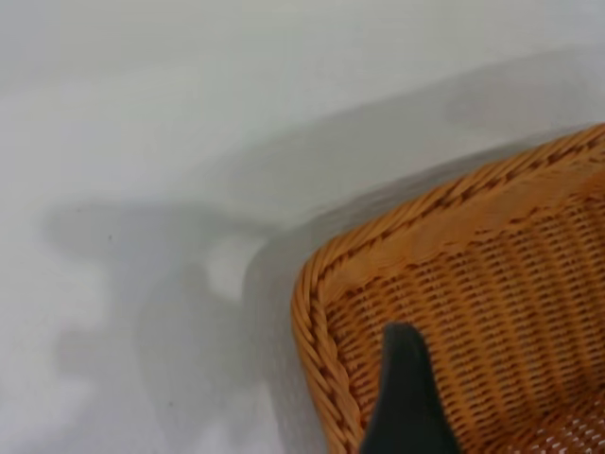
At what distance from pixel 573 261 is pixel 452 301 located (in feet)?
0.306

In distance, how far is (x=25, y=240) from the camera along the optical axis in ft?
1.036

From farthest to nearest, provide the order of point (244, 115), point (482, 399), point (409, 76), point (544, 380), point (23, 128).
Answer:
point (409, 76) → point (244, 115) → point (23, 128) → point (544, 380) → point (482, 399)

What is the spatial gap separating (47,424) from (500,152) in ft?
1.071

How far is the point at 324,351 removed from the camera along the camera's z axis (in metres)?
0.258

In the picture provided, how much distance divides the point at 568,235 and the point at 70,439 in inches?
13.00

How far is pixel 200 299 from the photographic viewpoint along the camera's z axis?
339 millimetres

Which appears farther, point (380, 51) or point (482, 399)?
point (380, 51)

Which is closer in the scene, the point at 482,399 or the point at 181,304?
the point at 482,399

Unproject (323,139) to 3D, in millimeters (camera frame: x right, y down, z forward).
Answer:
(9, -60, 367)

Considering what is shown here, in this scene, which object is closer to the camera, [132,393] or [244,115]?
[132,393]

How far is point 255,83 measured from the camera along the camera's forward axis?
14.07 inches

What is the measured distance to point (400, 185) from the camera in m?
0.379

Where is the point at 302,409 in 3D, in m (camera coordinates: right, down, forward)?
(-0.004, 0.106, 0.351)

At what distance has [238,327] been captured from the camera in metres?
0.344

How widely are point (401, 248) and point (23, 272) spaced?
0.679ft

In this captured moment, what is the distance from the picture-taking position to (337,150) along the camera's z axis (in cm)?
36.9

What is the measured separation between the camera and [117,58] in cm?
33.6

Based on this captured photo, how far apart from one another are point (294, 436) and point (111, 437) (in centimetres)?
10.4

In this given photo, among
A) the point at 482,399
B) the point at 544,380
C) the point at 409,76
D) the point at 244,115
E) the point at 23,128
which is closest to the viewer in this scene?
the point at 482,399

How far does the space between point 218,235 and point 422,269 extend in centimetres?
12.8

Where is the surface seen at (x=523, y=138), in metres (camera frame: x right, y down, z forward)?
(0.149, -0.067, 0.407)

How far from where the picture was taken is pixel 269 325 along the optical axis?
0.349 meters
